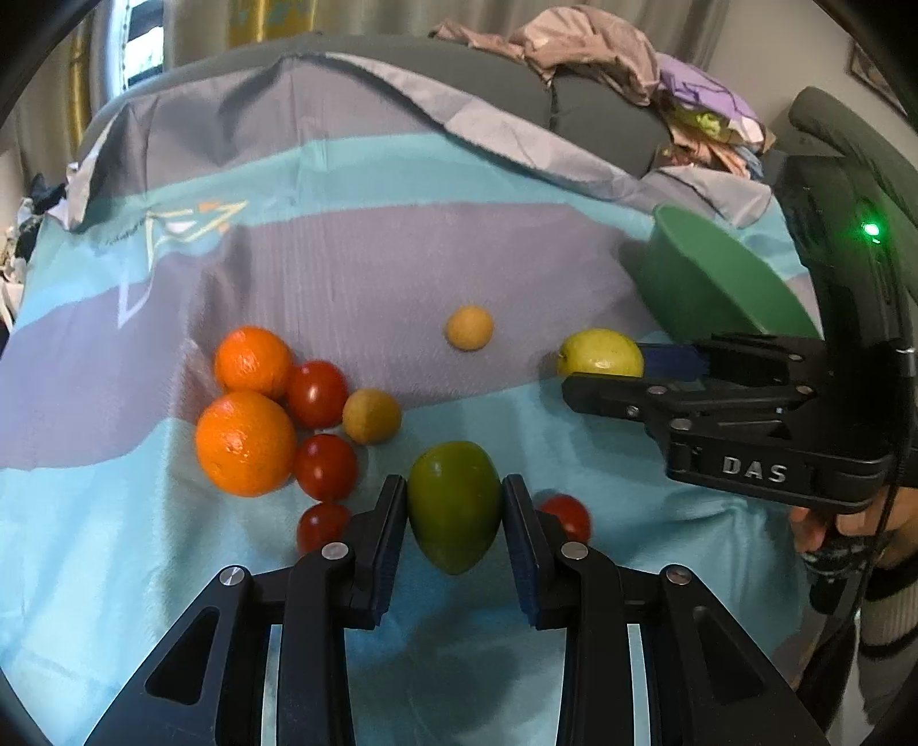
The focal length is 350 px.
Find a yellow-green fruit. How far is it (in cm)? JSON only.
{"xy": [594, 350], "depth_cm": 15.5}
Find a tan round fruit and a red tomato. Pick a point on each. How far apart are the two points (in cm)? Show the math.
Tan round fruit: at (371, 418), depth ≈ 15.1 cm
Red tomato: at (316, 387), depth ≈ 14.9 cm
Difference in the image plane ≈ 2.9 cm
Depth difference = 15.1 - 14.9 = 0.2 cm
Total distance = √(difference in the image plane² + depth difference²) = √(2.9² + 0.2²) = 2.9 cm
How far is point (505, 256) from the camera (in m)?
0.248
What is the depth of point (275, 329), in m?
0.188
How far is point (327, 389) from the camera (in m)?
0.151
